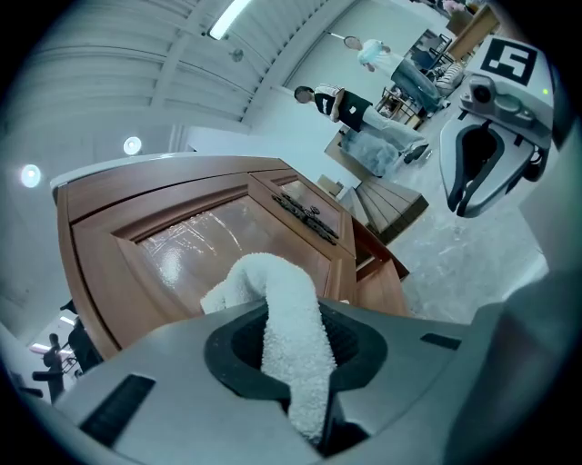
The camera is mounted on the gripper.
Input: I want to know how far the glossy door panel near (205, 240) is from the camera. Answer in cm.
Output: ~12.8 centimetres
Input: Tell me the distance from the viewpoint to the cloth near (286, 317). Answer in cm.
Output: ~6.6 centimetres
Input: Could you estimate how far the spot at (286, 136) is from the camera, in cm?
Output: ~254.6 centimetres
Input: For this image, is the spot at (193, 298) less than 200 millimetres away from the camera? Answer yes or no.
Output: yes
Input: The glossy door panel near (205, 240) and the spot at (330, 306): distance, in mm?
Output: ~130 millimetres
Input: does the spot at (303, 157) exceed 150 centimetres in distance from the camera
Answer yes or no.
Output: yes
